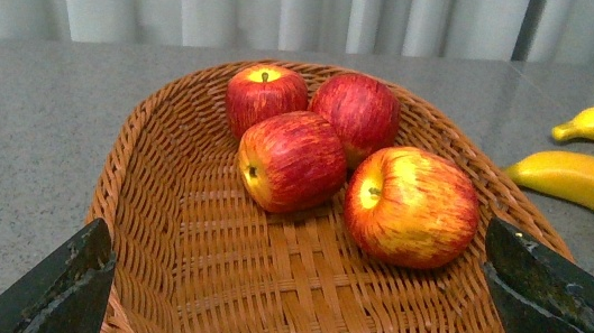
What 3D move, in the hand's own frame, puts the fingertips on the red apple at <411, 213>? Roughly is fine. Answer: Right by 3in, down by 3in and forward by 4in
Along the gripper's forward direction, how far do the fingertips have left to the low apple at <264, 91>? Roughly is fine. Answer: ~9in
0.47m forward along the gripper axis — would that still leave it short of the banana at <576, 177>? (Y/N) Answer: N
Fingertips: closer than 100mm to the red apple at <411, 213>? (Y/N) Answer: N
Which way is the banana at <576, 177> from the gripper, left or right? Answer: Right
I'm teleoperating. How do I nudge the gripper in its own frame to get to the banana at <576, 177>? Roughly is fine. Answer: Right by 10in, down by 5in and forward by 8in
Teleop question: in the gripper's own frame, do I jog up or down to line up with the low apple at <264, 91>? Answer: Down
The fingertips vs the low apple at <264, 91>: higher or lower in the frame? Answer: Lower
